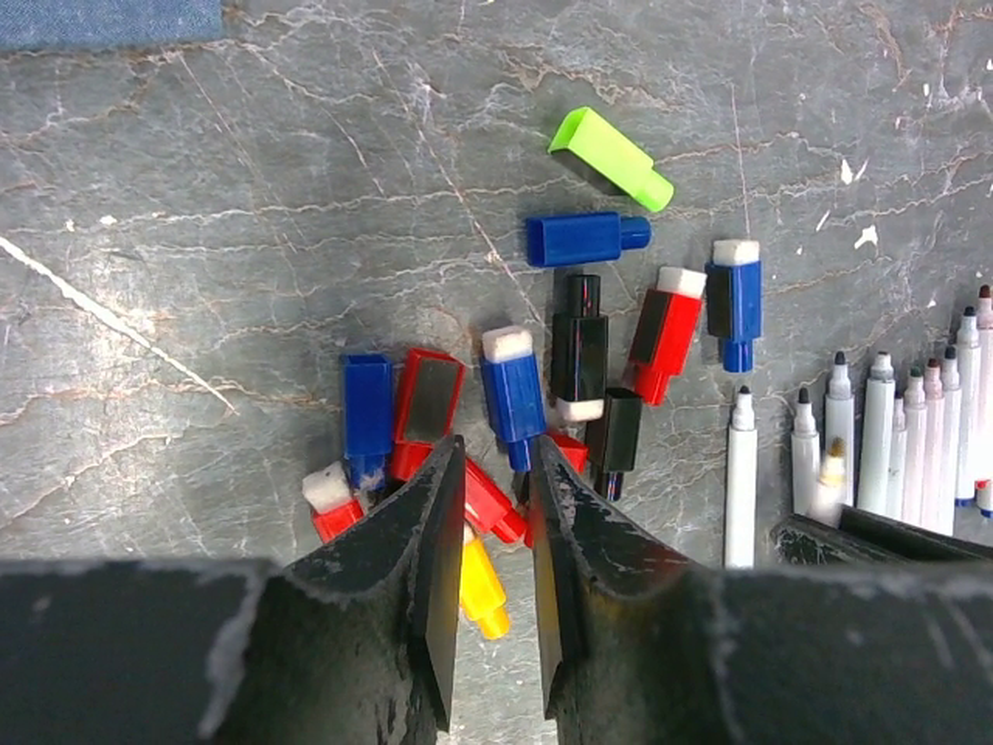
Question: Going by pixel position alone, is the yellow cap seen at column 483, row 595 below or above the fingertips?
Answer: below

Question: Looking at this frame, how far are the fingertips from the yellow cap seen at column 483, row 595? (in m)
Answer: 0.050 m

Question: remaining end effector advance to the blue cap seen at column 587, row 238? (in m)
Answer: 0.047 m

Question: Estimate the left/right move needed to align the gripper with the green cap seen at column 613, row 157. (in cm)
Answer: 3.0 cm to the right

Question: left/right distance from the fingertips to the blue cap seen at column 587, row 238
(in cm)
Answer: 2.4 cm to the right

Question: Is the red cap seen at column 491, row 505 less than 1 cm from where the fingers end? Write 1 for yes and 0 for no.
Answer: 0

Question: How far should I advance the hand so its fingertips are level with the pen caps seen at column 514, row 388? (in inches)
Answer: 0.7 in

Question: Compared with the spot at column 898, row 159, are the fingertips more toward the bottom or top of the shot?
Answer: bottom

